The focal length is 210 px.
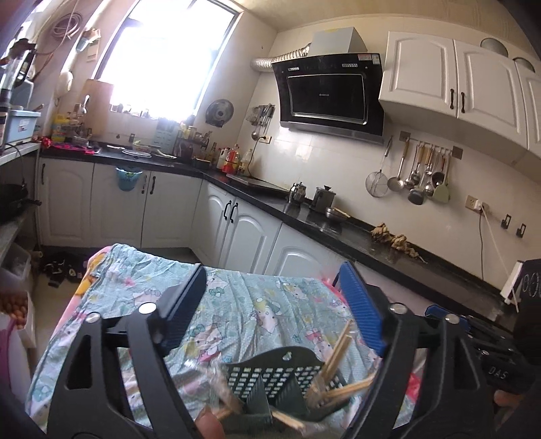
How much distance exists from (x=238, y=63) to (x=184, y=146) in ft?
3.673

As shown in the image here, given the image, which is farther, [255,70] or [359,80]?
[255,70]

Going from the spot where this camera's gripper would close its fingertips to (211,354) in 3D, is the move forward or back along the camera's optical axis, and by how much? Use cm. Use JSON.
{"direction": "forward", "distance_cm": 18.8}

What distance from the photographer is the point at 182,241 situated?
5.203 ft

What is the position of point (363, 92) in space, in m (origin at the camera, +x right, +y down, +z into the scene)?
(0.573, -0.756, 1.027)

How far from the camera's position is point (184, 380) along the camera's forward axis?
0.797ft

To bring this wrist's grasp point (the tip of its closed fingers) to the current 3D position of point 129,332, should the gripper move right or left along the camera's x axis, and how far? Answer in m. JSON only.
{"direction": "left", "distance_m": 0.056}

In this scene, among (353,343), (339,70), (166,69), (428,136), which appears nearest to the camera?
(353,343)

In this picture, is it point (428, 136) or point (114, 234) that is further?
point (114, 234)

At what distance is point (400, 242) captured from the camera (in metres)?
0.928

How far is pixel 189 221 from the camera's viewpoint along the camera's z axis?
1567 millimetres

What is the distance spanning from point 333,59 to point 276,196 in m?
1.003

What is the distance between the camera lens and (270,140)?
186.2cm

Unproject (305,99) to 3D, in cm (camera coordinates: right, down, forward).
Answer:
(26.5, -87.5, 139.3)

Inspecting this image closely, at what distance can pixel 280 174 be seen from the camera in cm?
174.6

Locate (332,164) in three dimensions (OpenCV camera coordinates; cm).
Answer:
(44.8, -36.6, 142.1)

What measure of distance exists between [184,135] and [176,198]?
2.276 feet

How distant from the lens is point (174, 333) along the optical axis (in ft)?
0.239

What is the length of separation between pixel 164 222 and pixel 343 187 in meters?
1.314

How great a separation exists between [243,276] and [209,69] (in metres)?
2.080

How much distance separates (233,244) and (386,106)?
1.223m

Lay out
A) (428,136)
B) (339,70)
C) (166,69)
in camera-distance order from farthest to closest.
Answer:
(166,69) → (339,70) → (428,136)

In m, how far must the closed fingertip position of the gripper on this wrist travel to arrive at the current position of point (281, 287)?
0.547

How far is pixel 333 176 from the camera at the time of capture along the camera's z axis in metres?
1.414

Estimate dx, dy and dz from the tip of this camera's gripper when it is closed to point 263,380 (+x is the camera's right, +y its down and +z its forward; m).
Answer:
(-0.009, 0.187, 0.085)

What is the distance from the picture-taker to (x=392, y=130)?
1.113m

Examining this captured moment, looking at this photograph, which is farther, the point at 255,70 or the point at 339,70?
the point at 255,70
